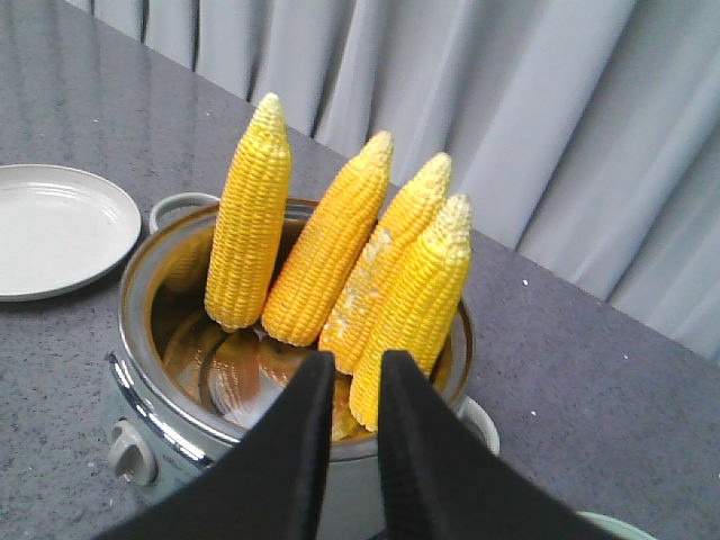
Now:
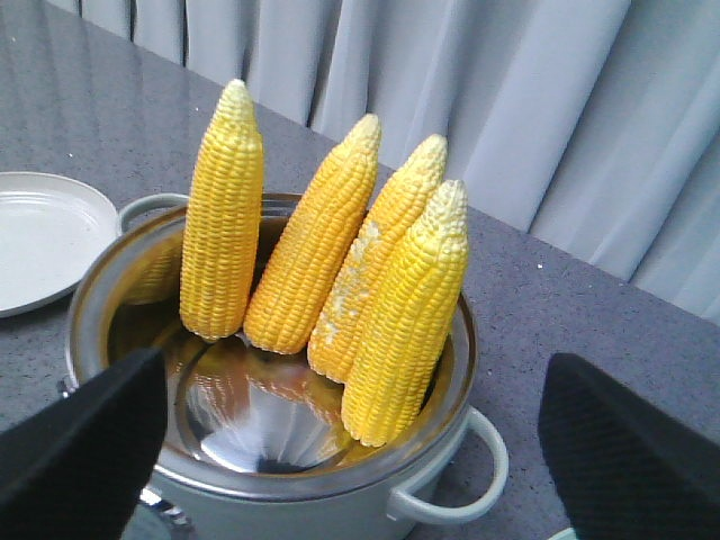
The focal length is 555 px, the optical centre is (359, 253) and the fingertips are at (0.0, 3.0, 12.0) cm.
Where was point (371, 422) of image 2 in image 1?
[377, 408]
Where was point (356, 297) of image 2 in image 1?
[366, 296]
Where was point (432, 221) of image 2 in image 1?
[441, 230]
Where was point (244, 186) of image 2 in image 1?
[273, 189]
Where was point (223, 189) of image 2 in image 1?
[255, 191]
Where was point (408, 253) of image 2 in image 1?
[419, 257]
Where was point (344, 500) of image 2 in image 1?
[361, 465]
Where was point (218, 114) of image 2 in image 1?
[254, 123]
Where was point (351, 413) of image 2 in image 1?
[359, 400]
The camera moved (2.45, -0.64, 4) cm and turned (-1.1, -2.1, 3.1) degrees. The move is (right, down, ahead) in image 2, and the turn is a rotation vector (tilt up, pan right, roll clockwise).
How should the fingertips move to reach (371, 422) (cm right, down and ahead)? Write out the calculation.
Same point in image 1: (377, 408)
Lens distortion: small
Without the rotation = (377, 408) rotated by (1.1, 2.1, -3.1) degrees = (405, 395)
Disparity in x = 405 - 371 = 34 px
Pixels from centre = 405 - 359 = 46 px
Depth = (focal length × move right - pixels from centre × move ahead) / disparity = (555 × 2.45 - 46 × 4) / 34 = (1359.75 - 184) / 34 = 1175.75 / 34 = 34.6 cm
Right of the camera = (x - centre x) × depth / focal length = (371 - 359) × 34.6 / 555 = 0.7 cm
Down from the camera = (y - centre y) × depth / focal length = (422 - 253) × 34.6 / 555 = 10.5 cm
Offset = (right, down, depth) - fingertips = (0.7, 10.5, 34.6) - (0.0, 3.0, 12.0) = (0.7, 7.5, 22.6) cm
Is that point where the fingertips would close? no
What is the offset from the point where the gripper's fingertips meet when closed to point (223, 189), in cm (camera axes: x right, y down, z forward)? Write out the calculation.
Same point in image 1: (255, 191)
Lens distortion: small
Without the rotation = (255, 191) rotated by (1.1, 2.1, -3.1) degrees = (272, 186)
Disparity in x = 272 - 223 = 49 px
Pixels from centre = 272 - 359 = -87 px
Depth = (focal length × move right - pixels from centre × move ahead) / disparity = (555 × 2.45 - (-87) × 4) / 49 = (1359.75 - (-348)) / 49 = 1707.75 / 49 = 34.9 cm
Right of the camera = (x - centre x) × depth / focal length = (223 - 359) × 34.9 / 555 = -8.6 cm
Down from the camera = (y - centre y) × depth / focal length = (189 - 253) × 34.9 / 555 = -4.0 cm
Offset = (right, down, depth) - fingertips = (-8.6, -4.0, 34.9) - (0.0, 3.0, 12.0) = (-8.6, -7.0, 22.9) cm
Is that point where the fingertips would close? no
